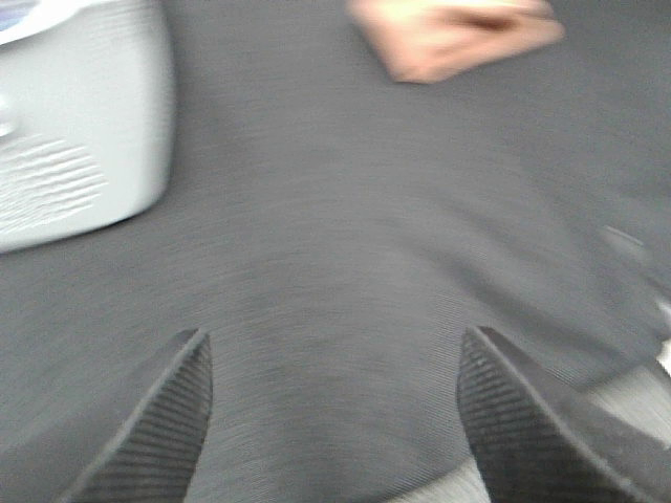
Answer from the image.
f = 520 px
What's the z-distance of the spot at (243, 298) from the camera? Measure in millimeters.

Around 389 millimeters

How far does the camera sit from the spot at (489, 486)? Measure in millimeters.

Around 104 millimeters

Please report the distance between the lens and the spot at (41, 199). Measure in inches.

Around 14.6 inches

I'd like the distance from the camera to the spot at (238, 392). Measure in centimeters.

Around 34.9 centimeters

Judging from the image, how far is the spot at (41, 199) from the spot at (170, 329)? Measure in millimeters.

Around 129 millimeters

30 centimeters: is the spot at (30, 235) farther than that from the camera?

Yes

